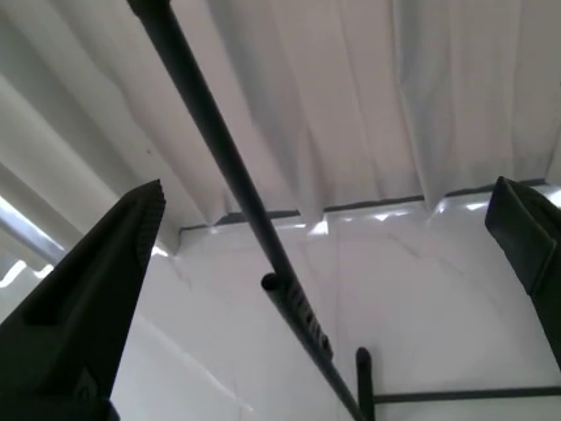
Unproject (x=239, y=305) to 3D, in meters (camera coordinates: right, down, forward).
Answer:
(-0.127, 0.302, 1.361)

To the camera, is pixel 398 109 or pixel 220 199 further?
pixel 220 199

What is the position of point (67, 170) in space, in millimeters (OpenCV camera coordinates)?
(-633, -119, 1287)

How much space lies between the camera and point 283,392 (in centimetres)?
115.5

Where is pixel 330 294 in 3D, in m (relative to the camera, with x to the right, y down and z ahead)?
(0.154, 0.255, 1.306)

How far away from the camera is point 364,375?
1103 mm

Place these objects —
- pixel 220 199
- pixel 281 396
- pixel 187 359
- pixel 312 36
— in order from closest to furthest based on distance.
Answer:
pixel 312 36, pixel 281 396, pixel 187 359, pixel 220 199

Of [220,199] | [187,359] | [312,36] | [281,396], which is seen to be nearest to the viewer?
[312,36]

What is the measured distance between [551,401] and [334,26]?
100.6cm

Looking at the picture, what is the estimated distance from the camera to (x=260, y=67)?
1.087m

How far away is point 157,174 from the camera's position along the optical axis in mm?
1398

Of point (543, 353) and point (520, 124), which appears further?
point (520, 124)

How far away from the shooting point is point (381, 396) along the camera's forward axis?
107.4cm

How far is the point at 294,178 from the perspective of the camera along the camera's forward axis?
1.348 metres

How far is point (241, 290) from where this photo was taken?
4.572 feet

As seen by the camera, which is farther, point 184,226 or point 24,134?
point 184,226

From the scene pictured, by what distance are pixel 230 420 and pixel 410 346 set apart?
52.0 cm

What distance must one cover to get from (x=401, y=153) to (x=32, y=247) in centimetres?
130.0

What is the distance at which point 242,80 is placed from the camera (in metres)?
1.077

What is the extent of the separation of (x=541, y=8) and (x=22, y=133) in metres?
1.347

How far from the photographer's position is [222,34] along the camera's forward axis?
974 millimetres

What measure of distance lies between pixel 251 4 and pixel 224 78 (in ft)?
0.633

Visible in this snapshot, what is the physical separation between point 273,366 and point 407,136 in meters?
0.765
